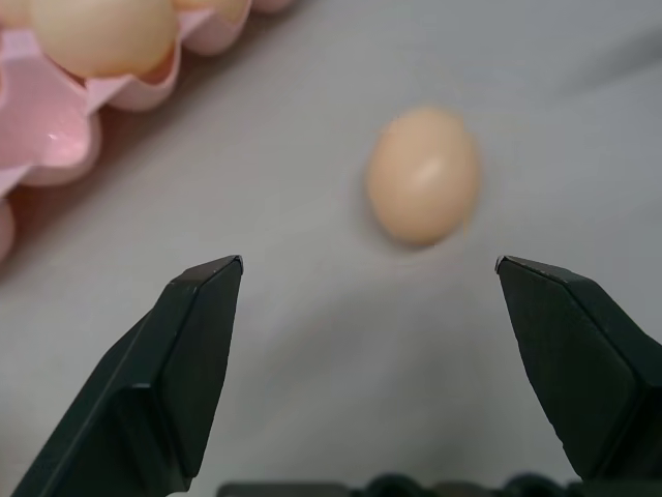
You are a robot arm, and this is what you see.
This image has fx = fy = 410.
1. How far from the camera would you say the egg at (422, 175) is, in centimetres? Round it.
Around 14 cm.
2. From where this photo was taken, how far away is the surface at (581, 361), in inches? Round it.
3 in.
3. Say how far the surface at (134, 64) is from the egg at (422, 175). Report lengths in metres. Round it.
Looks like 0.12 m.
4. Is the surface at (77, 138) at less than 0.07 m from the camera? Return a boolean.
false
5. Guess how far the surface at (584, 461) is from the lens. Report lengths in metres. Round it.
That's 0.07 m.
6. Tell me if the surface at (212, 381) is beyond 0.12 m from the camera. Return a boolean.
false
